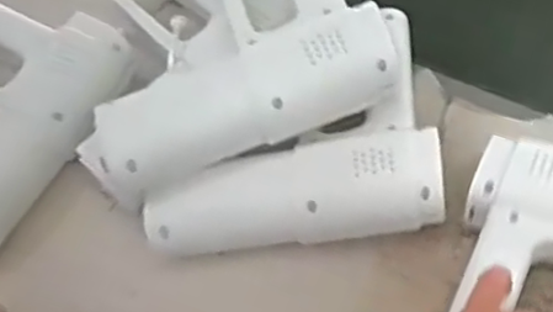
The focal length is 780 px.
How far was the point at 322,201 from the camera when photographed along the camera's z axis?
20.58 inches

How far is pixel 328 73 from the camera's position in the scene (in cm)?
52.1

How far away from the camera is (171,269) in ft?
1.864

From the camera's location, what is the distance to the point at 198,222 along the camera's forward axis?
54.1cm

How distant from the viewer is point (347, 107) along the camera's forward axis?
1.805ft

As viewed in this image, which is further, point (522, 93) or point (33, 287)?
point (522, 93)

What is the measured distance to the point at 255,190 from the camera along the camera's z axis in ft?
1.766

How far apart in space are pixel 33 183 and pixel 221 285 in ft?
0.568

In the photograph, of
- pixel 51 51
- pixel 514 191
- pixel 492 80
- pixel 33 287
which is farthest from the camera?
pixel 492 80

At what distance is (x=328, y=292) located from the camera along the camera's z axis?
1.811 feet

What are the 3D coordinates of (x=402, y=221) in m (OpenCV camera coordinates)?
(0.087, 0.045, 0.532)

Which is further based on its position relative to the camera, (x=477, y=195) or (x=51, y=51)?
(x=51, y=51)

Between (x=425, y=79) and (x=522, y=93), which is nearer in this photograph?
(x=425, y=79)

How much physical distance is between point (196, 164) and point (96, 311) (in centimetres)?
13.3

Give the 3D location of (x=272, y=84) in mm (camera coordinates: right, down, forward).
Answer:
(-2, -49, 528)

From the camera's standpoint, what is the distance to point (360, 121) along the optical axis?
1.897ft

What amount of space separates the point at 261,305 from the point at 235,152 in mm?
109

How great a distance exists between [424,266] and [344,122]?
0.395 feet

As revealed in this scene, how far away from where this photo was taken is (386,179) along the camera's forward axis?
0.517m

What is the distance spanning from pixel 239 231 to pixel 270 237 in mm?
22

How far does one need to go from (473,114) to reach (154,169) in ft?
0.838

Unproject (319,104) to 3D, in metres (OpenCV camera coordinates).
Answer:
(0.030, -0.036, 0.534)

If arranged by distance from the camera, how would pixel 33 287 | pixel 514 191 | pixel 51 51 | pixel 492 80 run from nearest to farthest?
pixel 514 191
pixel 33 287
pixel 51 51
pixel 492 80
